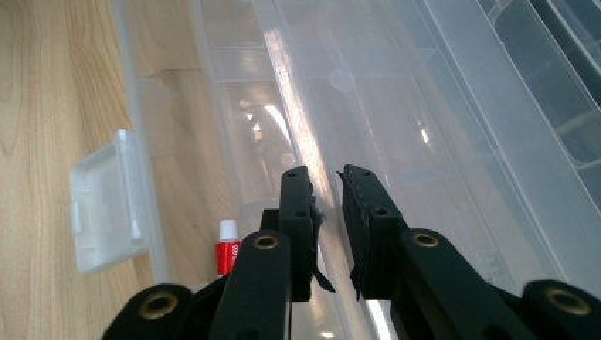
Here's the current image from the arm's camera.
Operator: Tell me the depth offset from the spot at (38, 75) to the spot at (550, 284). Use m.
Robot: Approximately -0.203 m
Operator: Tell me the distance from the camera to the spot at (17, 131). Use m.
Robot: Approximately 0.240 m
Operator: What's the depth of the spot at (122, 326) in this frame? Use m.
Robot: Approximately 0.051 m
